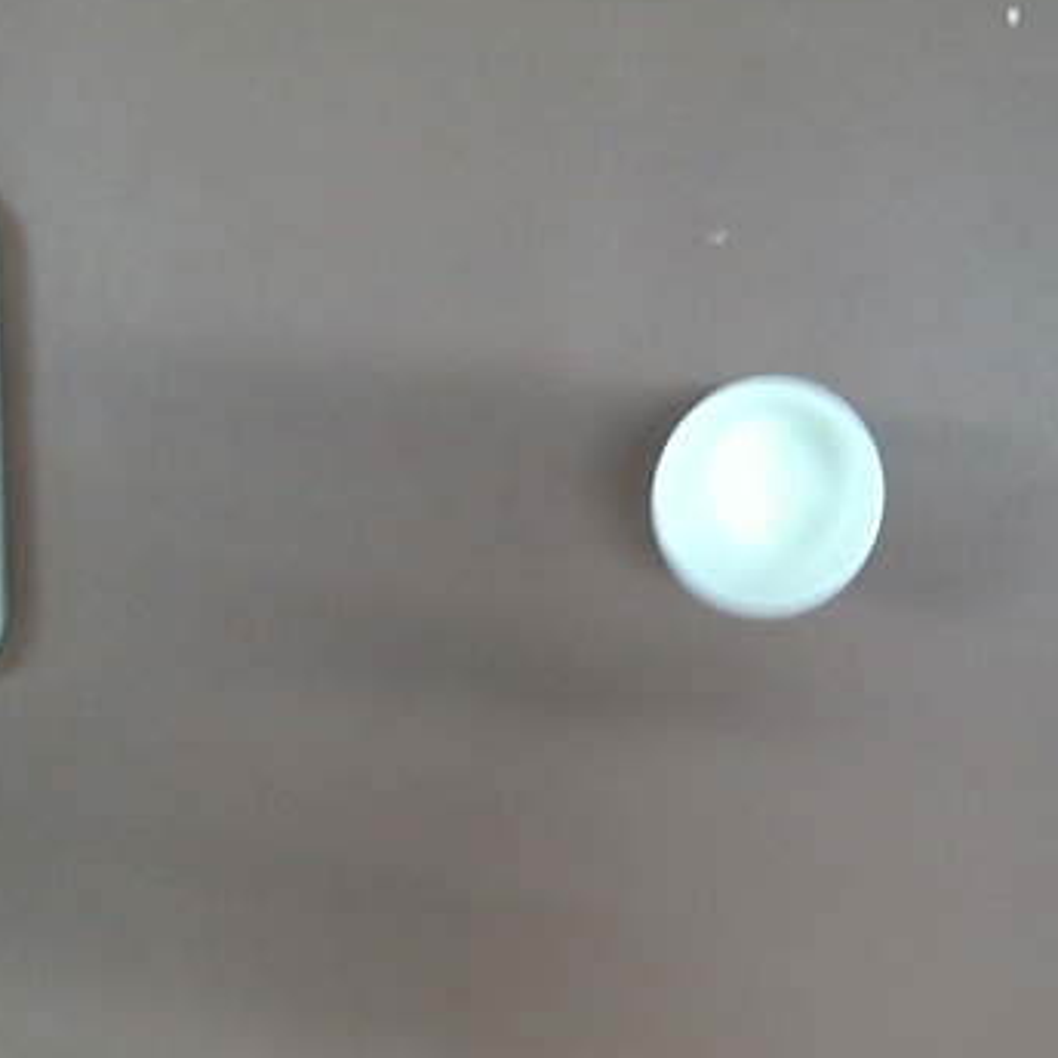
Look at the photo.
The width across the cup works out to 78 mm.
